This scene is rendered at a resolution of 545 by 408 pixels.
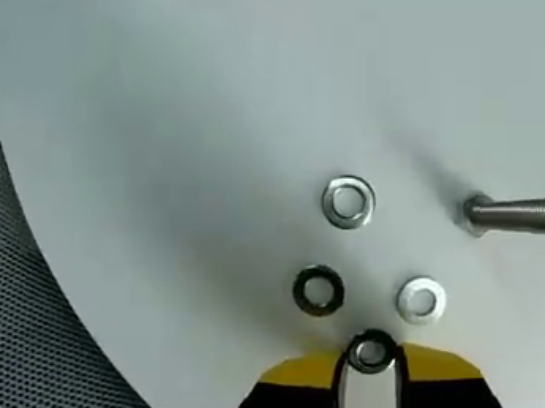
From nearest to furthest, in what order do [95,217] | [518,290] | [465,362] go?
[465,362]
[518,290]
[95,217]

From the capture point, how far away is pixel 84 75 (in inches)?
5.49

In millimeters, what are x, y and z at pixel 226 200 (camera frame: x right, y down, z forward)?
(-17, -1, 124)

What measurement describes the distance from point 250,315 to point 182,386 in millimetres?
49

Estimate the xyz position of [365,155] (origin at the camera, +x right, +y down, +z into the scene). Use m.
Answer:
(0.033, -0.017, 0.116)

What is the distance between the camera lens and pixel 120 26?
0.137 meters

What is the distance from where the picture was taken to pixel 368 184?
115 millimetres

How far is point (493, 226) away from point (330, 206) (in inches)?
2.23

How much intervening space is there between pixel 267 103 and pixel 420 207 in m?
0.069

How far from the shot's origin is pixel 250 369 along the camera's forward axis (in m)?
0.122

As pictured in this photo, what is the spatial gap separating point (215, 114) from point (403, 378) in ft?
0.365

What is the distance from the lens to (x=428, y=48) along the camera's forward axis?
0.369 feet

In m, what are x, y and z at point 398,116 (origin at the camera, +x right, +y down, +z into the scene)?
(0.045, -0.033, 0.114)

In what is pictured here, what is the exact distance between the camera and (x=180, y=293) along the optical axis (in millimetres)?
127

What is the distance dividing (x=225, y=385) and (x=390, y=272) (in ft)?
0.267

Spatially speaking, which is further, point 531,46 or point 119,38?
point 119,38

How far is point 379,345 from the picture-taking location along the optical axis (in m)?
0.112

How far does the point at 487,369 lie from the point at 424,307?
0.142ft

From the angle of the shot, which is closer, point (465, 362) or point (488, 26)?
point (465, 362)

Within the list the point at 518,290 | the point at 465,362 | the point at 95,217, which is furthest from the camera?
the point at 95,217

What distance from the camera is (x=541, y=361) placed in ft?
0.329

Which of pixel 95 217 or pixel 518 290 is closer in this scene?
pixel 518 290

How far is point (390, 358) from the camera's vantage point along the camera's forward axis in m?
0.110
